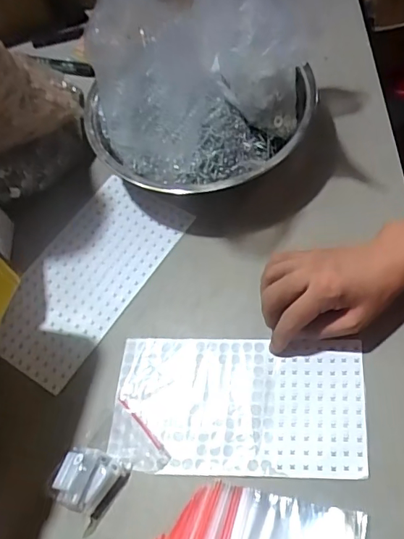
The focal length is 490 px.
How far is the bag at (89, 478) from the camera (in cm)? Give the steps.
Edge pixels: (102, 451), (70, 510)
Actual size ≈ 5.8 cm
Size in pixels = √((102 − 70)² + (510 − 451)²) = 67 px
Distance from the camera = focal length × actual size / size in pixels = 490 × 5.8 / 67 = 42.4 cm
